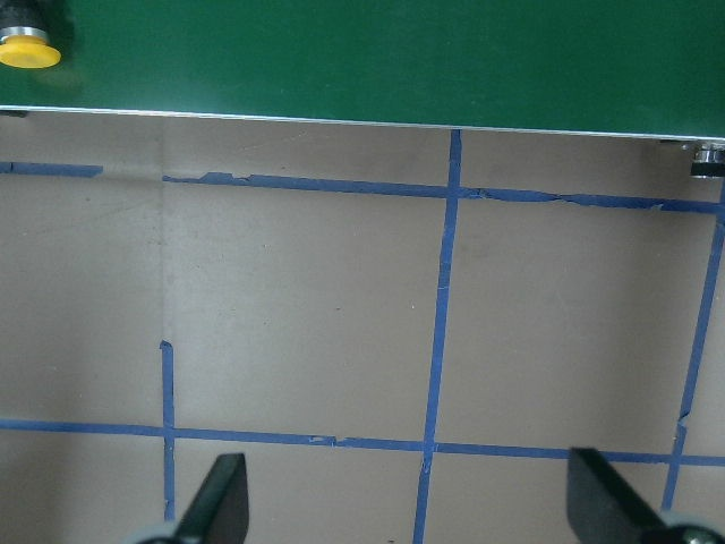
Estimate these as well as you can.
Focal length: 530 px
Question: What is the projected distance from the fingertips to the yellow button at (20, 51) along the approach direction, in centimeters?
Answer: Approx. 20.3 cm

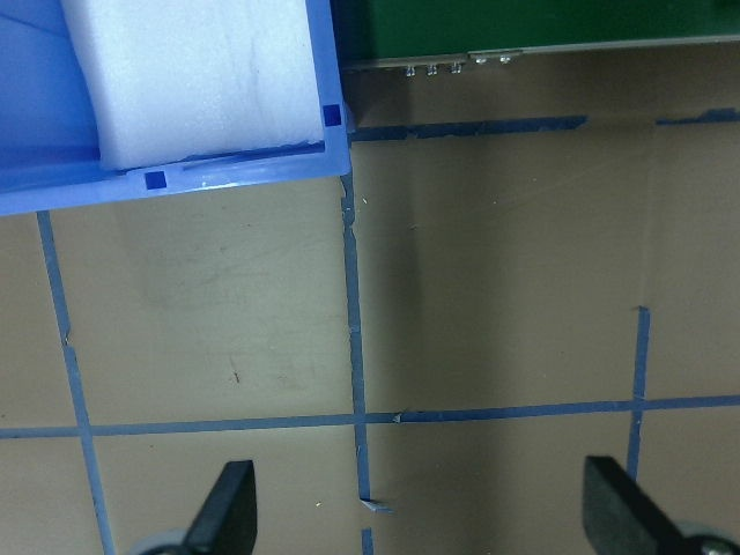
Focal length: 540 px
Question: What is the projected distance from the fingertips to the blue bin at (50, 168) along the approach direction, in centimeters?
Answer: Approx. 18.3 cm

